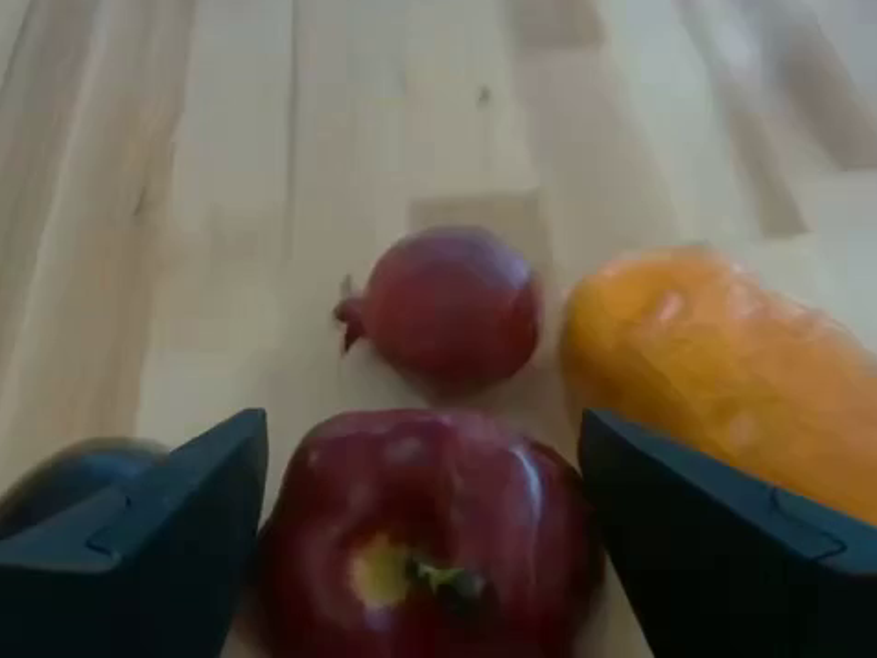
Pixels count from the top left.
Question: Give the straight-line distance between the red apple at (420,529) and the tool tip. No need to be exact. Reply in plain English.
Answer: From the end effector fingertips to the red apple at (420,529) it is 2 cm.

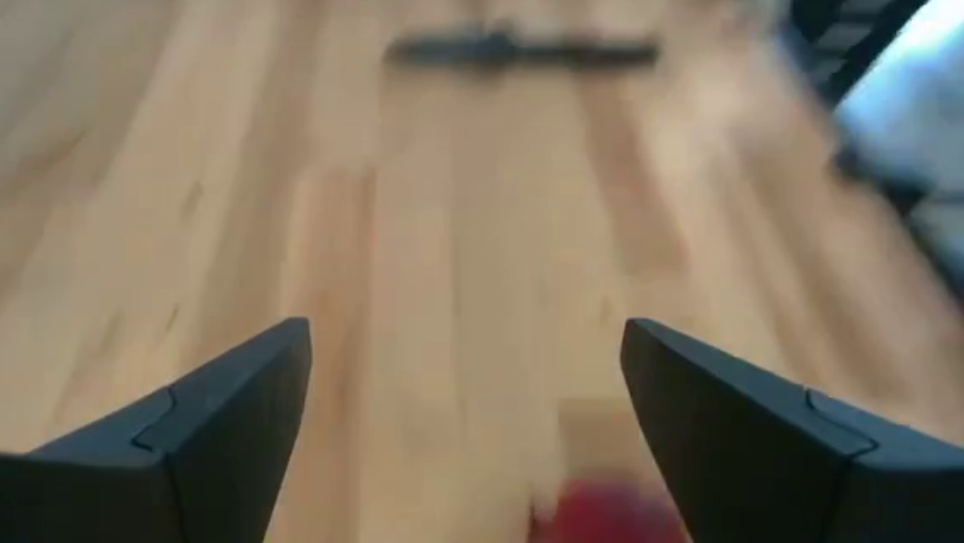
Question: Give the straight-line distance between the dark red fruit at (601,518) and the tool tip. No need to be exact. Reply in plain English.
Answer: From the end effector fingertips to the dark red fruit at (601,518) it is 16 cm.

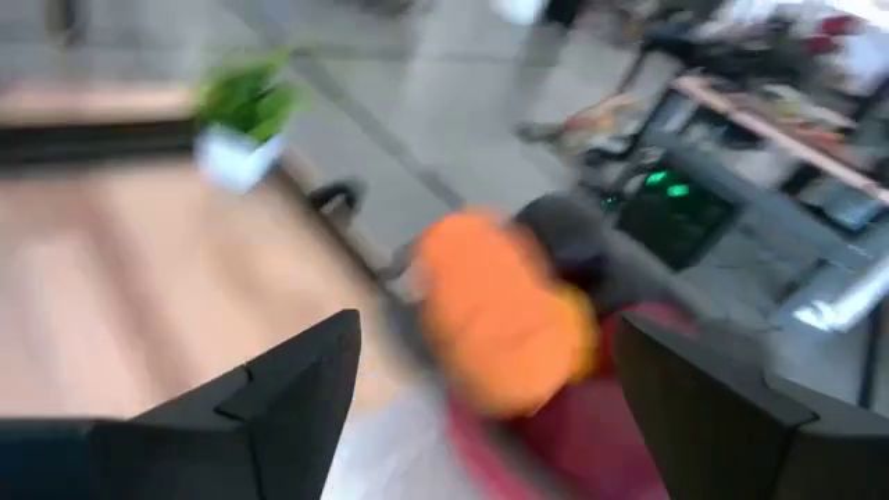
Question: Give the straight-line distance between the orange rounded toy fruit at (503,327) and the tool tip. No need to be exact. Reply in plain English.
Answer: From the end effector fingertips to the orange rounded toy fruit at (503,327) it is 10 cm.

